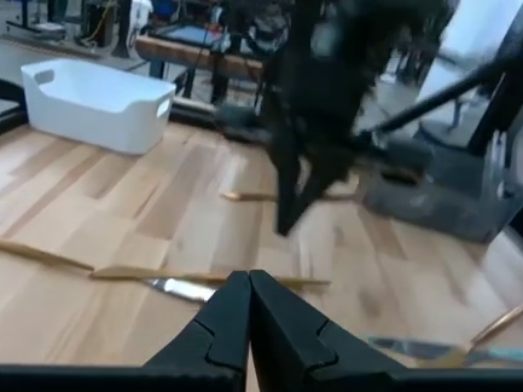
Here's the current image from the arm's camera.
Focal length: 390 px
If the photo were cut vertically halfway between the knife seen at [422, 350] and the silver blade seen at [193, 292], would the silver blade seen at [193, 292] be on the left or right piece?
=> left
If the silver blade seen at [193, 292] were pushed directly away from the knife seen at [422, 350], would it move to the left or right in the image?
=> left
